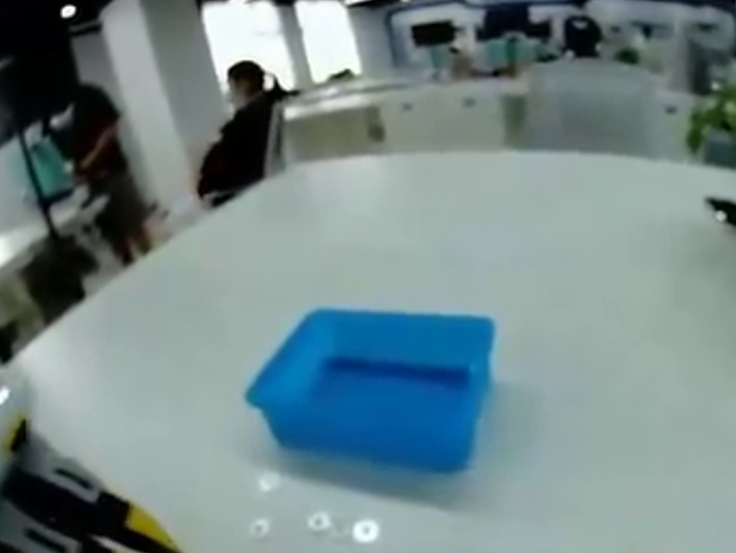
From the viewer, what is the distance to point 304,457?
0.330m

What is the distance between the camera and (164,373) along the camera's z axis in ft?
1.559

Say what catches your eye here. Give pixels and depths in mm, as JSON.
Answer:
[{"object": "washers", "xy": [321, 526], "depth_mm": 270}]

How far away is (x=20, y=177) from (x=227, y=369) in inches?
70.21

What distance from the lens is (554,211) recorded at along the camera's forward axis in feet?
2.196

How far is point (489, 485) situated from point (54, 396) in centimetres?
54.0

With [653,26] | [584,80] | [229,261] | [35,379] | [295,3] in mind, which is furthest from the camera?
[295,3]

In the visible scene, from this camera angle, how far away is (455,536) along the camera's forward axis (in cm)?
24.5

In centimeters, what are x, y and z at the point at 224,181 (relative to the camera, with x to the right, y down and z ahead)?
(-62.4, -43.0, 191.7)

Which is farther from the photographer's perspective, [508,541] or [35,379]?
[35,379]

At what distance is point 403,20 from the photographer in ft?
17.322

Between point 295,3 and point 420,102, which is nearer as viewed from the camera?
point 420,102

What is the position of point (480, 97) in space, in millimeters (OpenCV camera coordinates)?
(646, -1065, 2484)

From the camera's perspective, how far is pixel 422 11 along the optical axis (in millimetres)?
5125

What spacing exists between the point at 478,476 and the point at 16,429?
0.292m

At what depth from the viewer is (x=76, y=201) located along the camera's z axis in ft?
6.845

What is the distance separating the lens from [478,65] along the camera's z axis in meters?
4.969

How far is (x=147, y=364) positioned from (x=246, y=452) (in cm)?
23.4
